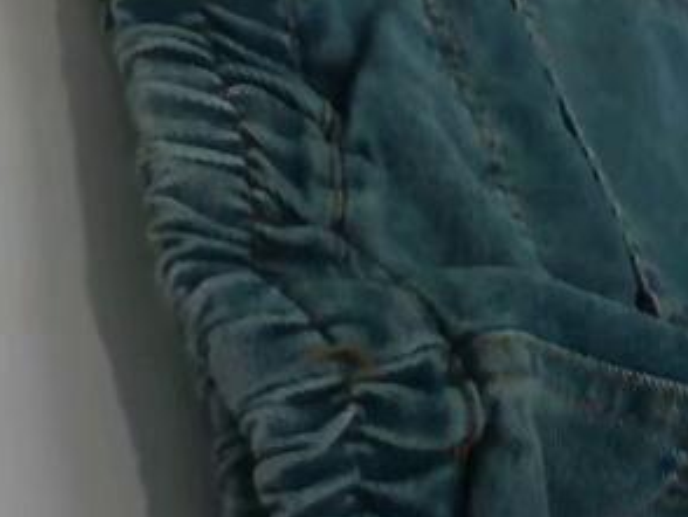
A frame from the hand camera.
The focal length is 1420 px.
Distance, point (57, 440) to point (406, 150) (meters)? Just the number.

0.093

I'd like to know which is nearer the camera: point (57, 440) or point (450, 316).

point (57, 440)

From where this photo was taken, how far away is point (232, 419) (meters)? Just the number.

0.232

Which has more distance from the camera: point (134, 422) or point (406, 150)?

point (406, 150)

